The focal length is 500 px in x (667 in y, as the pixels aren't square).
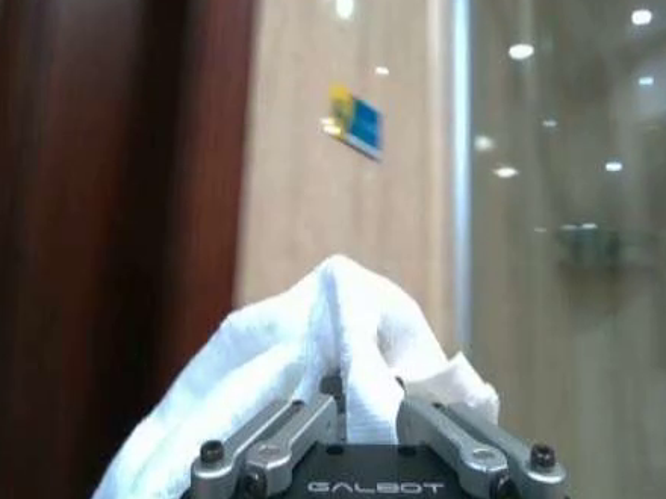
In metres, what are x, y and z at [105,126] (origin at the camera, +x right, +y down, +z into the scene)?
(-0.245, -0.100, 0.530)

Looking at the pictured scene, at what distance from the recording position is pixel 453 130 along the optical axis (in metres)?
0.97

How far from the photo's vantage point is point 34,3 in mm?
489

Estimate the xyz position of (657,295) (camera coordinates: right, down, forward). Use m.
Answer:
(0.479, 0.051, 0.732)

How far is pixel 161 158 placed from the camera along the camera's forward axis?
567mm

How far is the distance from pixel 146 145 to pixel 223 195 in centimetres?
10.3

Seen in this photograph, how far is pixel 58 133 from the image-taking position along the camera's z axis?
50.0cm

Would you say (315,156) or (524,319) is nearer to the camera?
(315,156)

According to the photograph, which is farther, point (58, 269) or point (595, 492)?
point (595, 492)

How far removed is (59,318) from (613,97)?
0.84m

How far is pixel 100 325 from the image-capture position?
51.9 cm

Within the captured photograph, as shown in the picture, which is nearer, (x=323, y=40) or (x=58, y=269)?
(x=58, y=269)

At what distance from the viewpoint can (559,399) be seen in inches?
31.50

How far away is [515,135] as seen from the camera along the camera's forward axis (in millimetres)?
917

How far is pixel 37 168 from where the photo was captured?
1.595 feet

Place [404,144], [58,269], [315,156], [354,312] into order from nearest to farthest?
[354,312], [58,269], [315,156], [404,144]

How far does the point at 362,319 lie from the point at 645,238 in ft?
2.40

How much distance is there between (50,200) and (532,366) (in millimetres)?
727

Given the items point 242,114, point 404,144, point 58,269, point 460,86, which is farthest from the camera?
point 460,86

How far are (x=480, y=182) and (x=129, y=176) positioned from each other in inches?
25.53

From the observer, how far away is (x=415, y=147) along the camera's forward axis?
879 mm

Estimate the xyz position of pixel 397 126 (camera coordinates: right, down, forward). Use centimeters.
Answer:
(10.9, -15.7, 84.1)

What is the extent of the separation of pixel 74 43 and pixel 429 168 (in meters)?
0.60
